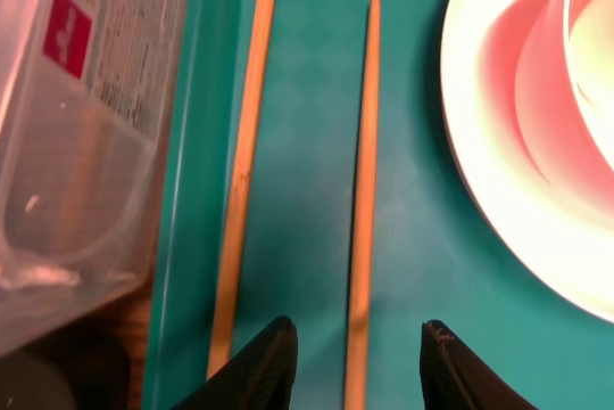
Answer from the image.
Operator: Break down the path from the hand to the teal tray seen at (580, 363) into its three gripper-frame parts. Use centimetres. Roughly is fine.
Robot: right: 9 centimetres, then down: 5 centimetres, then forward: 4 centimetres
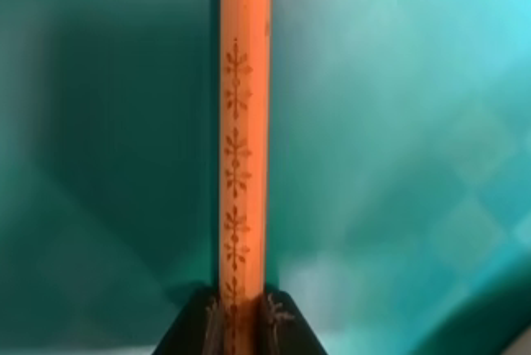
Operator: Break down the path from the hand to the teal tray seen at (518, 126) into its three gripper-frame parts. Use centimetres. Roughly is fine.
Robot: right: 5 centimetres, then up: 3 centimetres, then forward: 2 centimetres
